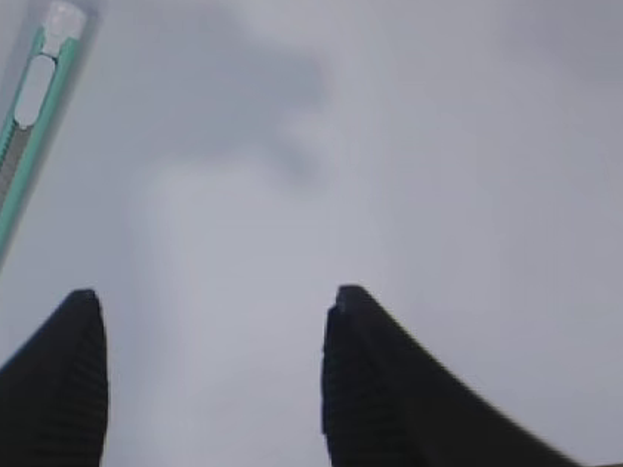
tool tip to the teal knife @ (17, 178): 18.2 cm.
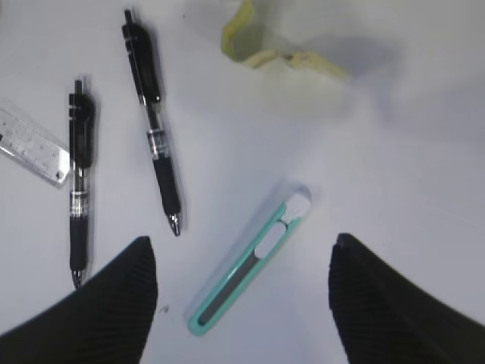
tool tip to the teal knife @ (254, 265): 13.4 cm.
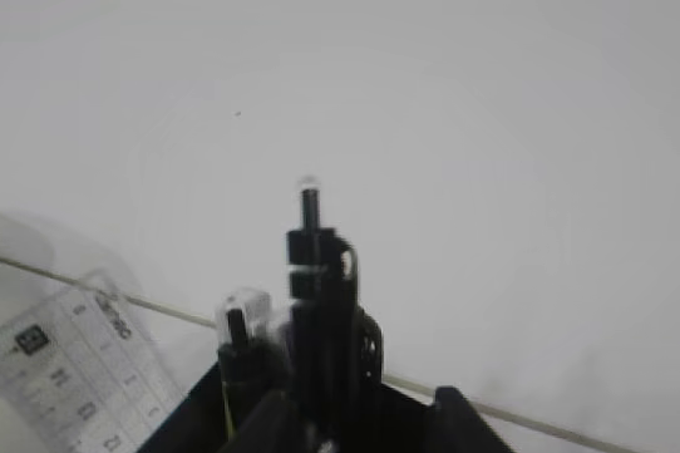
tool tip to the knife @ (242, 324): 4.2 cm.
